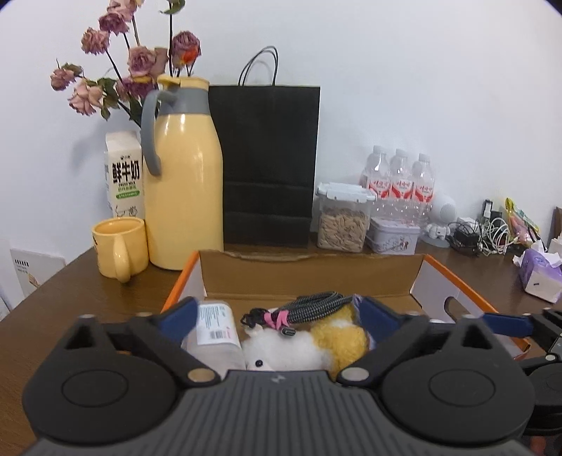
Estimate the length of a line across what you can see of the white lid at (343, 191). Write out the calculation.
Physical size ≈ 11.8 cm
Opposite edges: (316, 189), (375, 195)
Size in the image = √((375 - 316)² + (195 - 189)²) = 59 px
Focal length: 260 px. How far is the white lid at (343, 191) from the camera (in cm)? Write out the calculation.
Distance = focal length × physical size / size in the image = 260 × 11.8 / 59 = 52.0 cm
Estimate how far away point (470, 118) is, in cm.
54.3
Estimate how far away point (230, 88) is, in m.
0.458
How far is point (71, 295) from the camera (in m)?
0.293
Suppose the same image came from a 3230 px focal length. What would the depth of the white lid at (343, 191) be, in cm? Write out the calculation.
Distance = focal length × physical size / size in the image = 3230 × 11.8 / 59 = 646.0 cm
